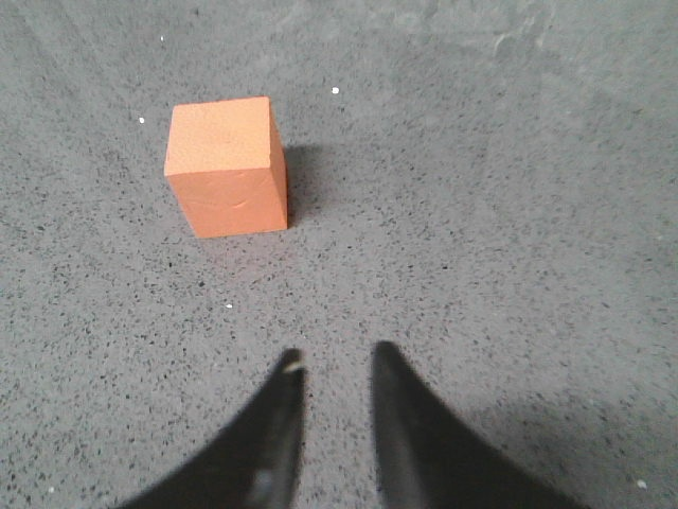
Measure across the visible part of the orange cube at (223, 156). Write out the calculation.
True size ≈ 8.4 cm
Endpoints: (218, 101), (232, 235)
Size in the image = sqrt((232 - 218)^2 + (235 - 101)^2) = 135 px
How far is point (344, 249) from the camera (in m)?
0.328
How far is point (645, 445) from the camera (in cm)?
25.0
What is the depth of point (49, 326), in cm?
31.2
